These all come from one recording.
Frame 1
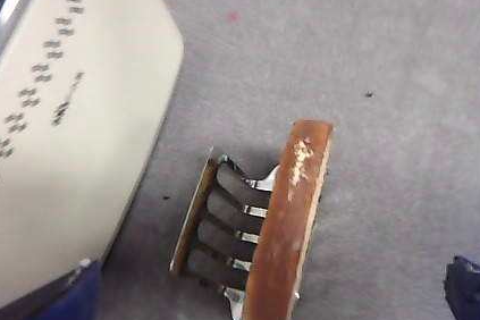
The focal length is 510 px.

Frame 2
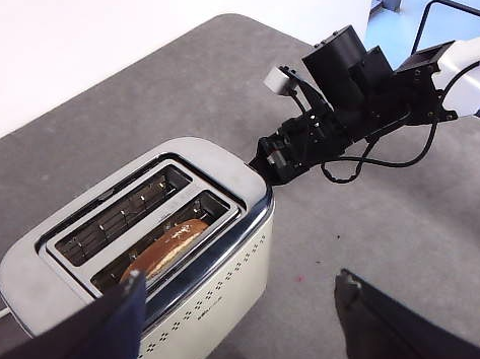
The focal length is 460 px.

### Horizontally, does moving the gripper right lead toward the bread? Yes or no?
no

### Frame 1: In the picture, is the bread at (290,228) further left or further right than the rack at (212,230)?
right

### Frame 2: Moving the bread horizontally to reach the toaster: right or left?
left

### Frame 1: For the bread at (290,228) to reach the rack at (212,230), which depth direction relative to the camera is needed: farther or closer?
farther

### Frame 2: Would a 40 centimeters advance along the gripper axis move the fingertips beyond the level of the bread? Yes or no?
yes

